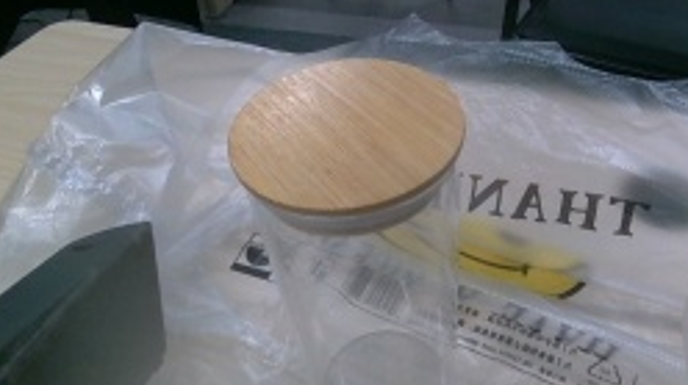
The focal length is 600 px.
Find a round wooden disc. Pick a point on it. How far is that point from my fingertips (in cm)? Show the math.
Where the fingertips would meet: at (429, 253), depth ≈ 11.2 cm
Round wooden disc: at (348, 134), depth ≈ 16.8 cm
Forward = object depth − fingertip depth = 16.8 − 11.2 = 5.6 cm
Right of the fingertips ≈ -1.8 cm
Down from the fingertips ≈ -2.9 cm
Straight-line distance = √(forward² + right² + down²) = √(5.6² + (-1.8)² + (-2.9)²) = 6.6 cm
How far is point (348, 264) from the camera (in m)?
0.167
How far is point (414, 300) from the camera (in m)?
0.184
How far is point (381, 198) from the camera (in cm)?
15.0
